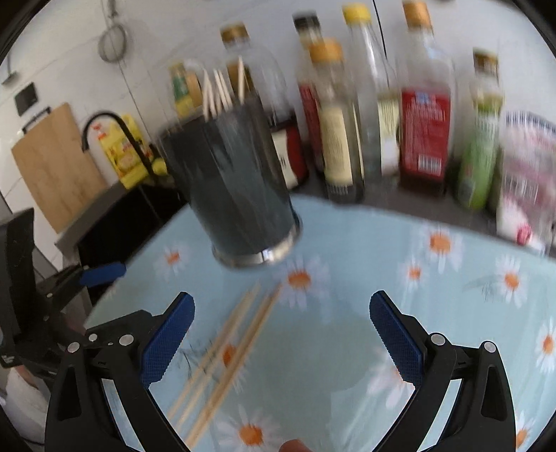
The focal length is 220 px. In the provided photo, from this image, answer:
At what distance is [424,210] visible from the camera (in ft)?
0.759

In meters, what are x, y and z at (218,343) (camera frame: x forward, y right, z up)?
(0.178, -0.056, -0.110)

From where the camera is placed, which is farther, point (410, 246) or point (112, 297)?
point (112, 297)

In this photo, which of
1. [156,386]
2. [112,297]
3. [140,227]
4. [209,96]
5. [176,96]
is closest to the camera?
[156,386]

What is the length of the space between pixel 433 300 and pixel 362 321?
0.234 ft

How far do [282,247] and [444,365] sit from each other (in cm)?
20.3

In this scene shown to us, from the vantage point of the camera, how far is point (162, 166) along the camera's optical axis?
551mm

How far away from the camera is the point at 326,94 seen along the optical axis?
0.190 m

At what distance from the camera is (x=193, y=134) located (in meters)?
0.143

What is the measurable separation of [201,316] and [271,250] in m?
0.103

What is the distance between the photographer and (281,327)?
0.178 meters

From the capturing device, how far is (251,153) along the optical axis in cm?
17.2

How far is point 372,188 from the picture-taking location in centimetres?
27.8

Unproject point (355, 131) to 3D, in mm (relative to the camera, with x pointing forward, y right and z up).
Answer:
(214, 85, 105)

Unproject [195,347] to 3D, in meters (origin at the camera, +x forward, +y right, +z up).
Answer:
(0.179, -0.081, -0.118)

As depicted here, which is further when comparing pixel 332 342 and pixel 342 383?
pixel 332 342

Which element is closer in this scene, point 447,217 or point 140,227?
point 447,217

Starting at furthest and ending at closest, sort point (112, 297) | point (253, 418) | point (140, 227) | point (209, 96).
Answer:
point (140, 227) > point (112, 297) > point (209, 96) > point (253, 418)

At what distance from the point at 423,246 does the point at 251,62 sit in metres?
0.287

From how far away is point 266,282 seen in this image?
0.219m

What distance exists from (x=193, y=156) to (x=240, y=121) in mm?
45

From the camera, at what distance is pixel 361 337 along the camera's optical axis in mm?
152

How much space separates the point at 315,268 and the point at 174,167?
0.544 feet
